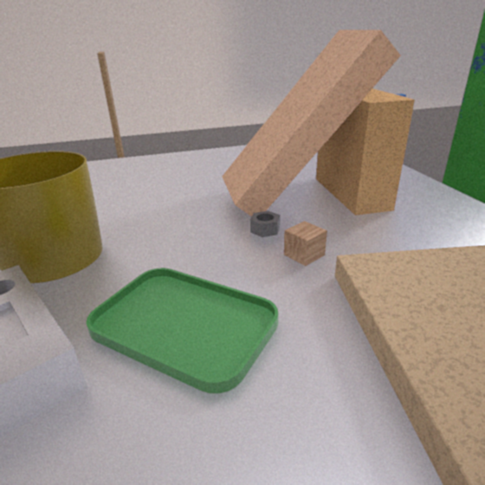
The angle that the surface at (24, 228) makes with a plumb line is 2°.
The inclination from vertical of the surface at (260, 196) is 0°.
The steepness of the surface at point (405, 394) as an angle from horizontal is 90°.
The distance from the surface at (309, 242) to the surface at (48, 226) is 0.24m.
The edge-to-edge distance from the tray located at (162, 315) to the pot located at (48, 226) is 0.07m.
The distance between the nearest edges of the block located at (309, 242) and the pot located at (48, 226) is 0.20m.
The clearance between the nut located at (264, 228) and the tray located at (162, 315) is 0.11m.
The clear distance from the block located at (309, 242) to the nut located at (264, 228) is 0.04m.
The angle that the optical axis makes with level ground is 30°.
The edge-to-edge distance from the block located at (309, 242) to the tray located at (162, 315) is 0.08m.
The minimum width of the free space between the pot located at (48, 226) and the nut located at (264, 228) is 0.17m.
